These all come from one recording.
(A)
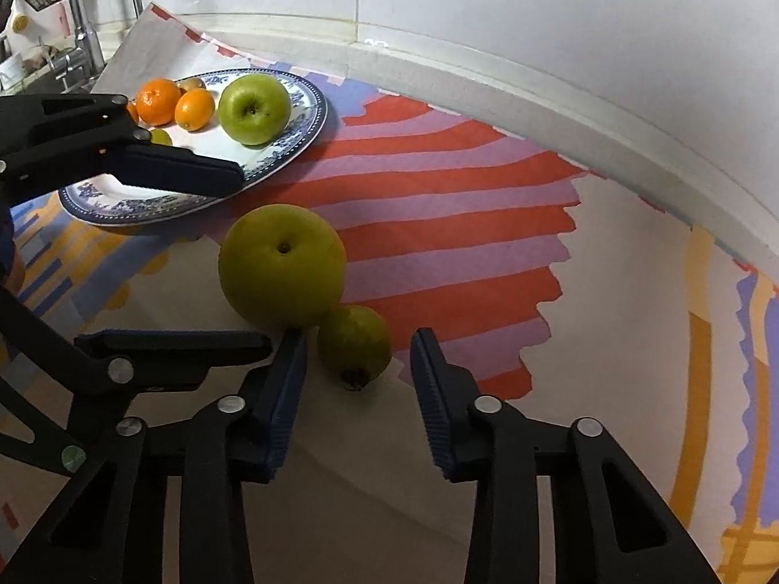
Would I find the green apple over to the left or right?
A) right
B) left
B
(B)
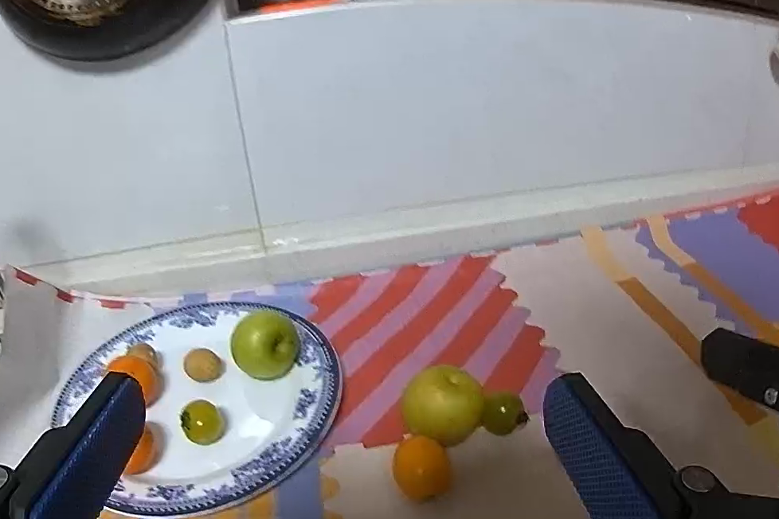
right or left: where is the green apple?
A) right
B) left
B
